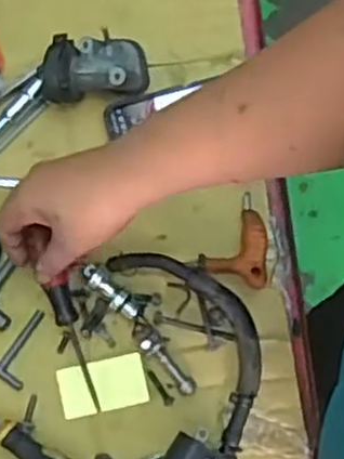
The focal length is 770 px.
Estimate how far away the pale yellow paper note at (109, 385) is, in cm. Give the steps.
Endpoints: (59, 395), (145, 376)
Physical span ≈ 7.6 cm
Span in the image = √((145 - 59)² + (395 - 376)²) = 88 px
Depth = focal length · physical span / span in the image = 770 · 7.6 / 88 = 66.5 cm
